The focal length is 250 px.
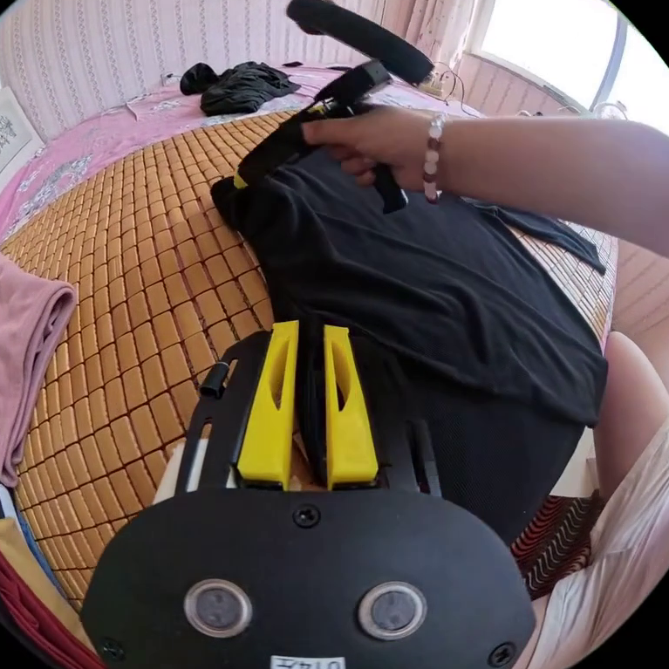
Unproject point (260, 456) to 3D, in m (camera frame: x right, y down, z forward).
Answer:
(-0.021, 0.035, 0.064)

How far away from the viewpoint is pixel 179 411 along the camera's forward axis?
0.187 m

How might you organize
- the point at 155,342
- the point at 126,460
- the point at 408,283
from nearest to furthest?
the point at 126,460, the point at 155,342, the point at 408,283

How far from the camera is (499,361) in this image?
0.823 feet

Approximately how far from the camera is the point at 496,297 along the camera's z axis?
0.952 ft

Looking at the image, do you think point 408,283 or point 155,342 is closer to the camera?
point 155,342

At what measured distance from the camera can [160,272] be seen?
247 mm

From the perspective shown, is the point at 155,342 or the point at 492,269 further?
the point at 492,269

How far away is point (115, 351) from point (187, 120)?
71.9 cm

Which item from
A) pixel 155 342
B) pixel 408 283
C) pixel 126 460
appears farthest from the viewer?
pixel 408 283

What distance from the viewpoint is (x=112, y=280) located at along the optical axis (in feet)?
0.763

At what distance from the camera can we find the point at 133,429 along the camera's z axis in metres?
0.172

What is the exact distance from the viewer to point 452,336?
254mm

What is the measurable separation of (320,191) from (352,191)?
5.1cm

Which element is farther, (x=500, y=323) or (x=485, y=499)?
(x=500, y=323)

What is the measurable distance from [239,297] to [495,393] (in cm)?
29.8

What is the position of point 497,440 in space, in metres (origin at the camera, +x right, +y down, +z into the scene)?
(0.172, 0.112, 0.213)

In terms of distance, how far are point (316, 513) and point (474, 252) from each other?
382 mm

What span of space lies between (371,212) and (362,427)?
1.061 ft

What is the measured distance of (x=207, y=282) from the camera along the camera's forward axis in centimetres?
24.9

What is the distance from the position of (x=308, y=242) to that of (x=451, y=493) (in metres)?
0.292

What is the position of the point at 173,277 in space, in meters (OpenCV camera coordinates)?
(-0.189, -0.065, 0.245)

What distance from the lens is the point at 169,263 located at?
0.823ft
